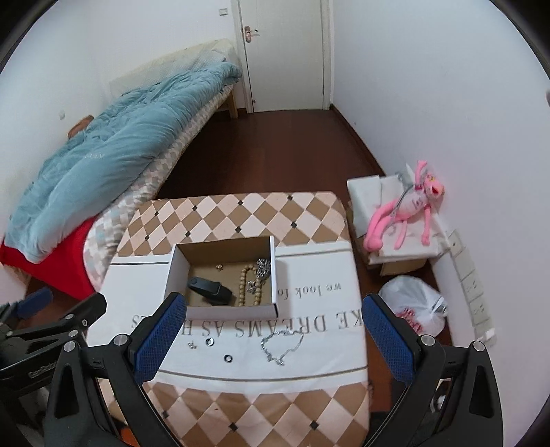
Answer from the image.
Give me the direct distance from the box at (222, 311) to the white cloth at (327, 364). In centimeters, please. Roughly 18.4 centimeters.
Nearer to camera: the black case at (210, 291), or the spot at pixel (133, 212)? The black case at (210, 291).
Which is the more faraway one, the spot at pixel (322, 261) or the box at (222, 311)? The spot at pixel (322, 261).
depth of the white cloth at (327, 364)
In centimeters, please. Roughly 27.8 centimeters.
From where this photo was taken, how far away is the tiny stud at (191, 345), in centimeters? Roughly 31.0 centimeters.
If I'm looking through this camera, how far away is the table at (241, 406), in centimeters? Roughly 24.3 centimeters.
